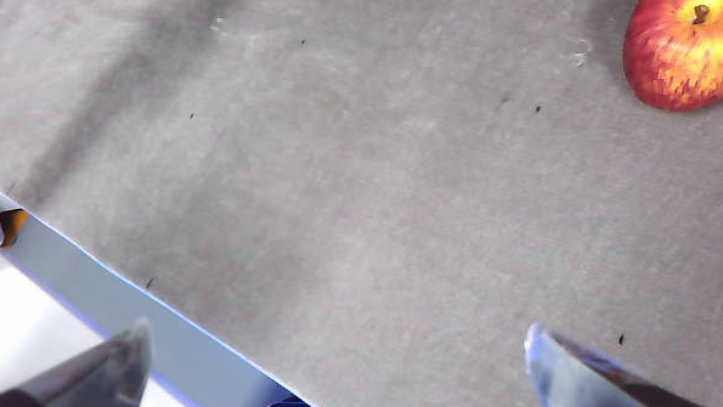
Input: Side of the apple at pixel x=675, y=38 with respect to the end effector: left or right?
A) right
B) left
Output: A
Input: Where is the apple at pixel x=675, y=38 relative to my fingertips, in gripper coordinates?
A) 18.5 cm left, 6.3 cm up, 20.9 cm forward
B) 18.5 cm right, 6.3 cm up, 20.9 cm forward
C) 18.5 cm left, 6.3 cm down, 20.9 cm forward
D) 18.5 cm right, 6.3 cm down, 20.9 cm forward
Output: B
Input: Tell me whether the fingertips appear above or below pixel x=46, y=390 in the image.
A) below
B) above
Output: B
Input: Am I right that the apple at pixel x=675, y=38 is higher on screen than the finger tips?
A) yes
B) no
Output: A
